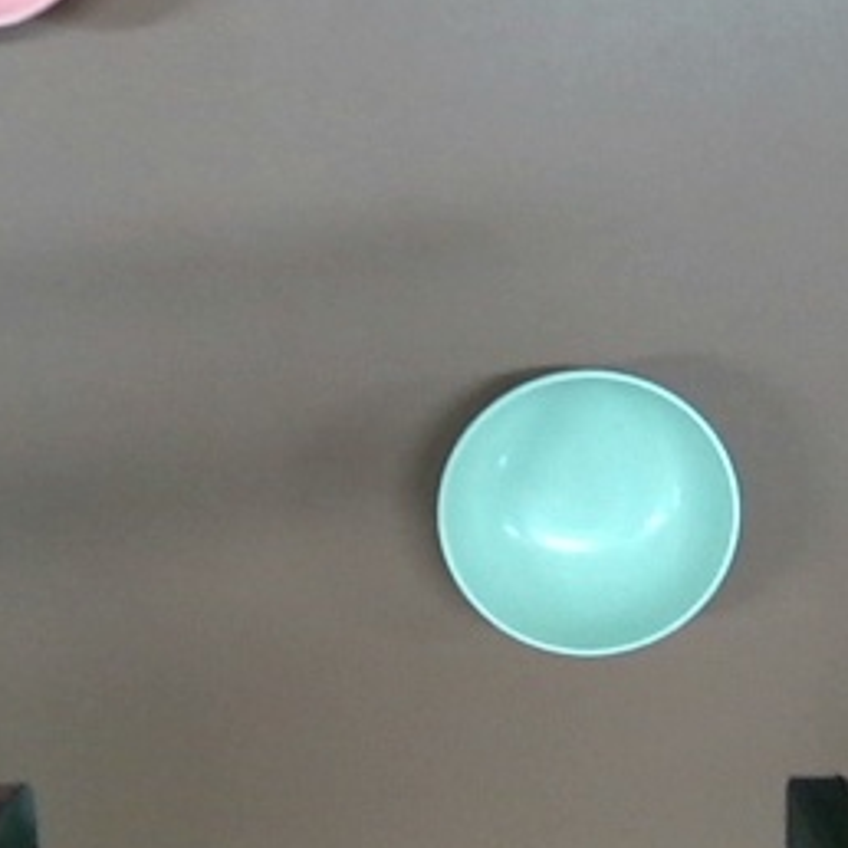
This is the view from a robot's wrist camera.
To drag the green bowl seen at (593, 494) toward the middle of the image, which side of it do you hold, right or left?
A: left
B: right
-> A
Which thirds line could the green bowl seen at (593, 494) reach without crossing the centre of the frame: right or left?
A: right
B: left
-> A
